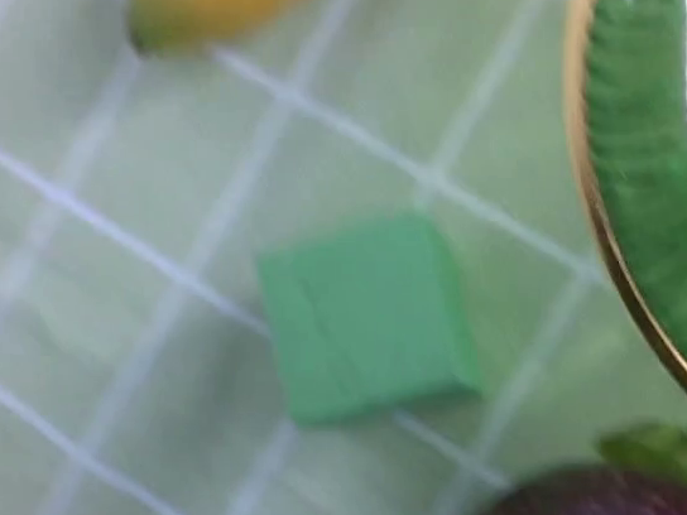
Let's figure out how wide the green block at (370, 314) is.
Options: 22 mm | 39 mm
39 mm
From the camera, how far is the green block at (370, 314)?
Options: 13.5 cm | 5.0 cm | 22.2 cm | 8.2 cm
22.2 cm
